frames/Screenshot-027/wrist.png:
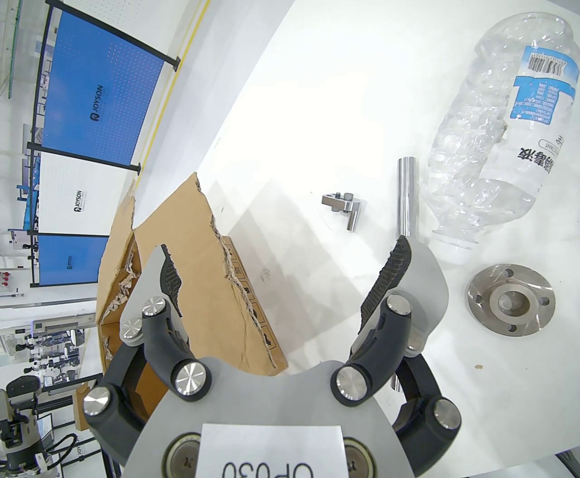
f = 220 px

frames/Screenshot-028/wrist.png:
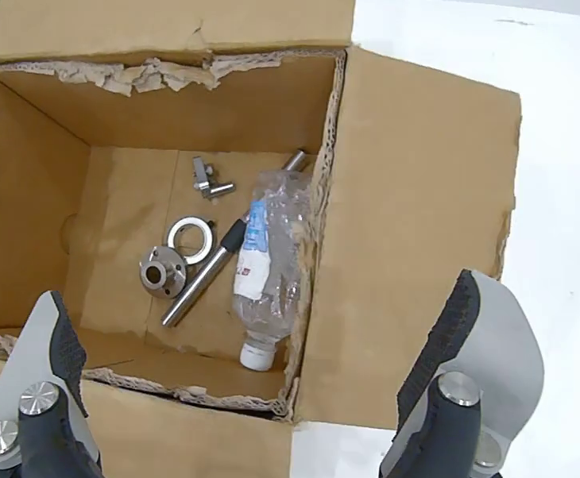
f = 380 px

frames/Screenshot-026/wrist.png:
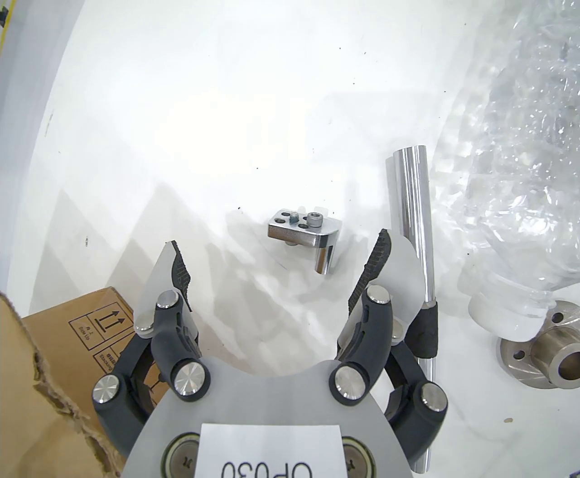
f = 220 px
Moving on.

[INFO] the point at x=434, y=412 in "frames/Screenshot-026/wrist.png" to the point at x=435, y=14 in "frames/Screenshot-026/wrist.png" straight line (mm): 181
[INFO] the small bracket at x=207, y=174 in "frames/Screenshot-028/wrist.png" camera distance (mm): 393
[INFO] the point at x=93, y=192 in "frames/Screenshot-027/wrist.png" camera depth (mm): 2799
